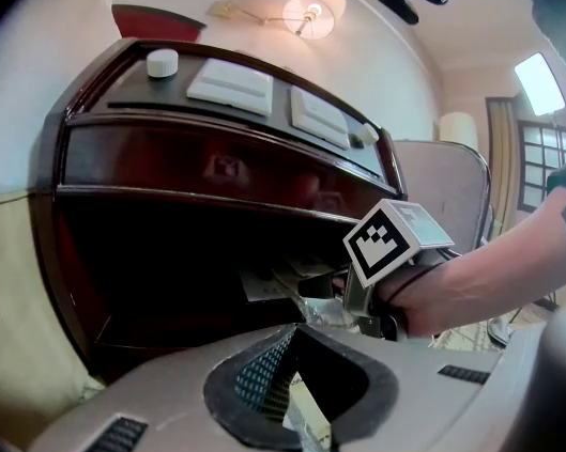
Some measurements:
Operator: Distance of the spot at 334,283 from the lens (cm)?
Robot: 19.0 cm
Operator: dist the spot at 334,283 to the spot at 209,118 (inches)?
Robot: 8.9 in
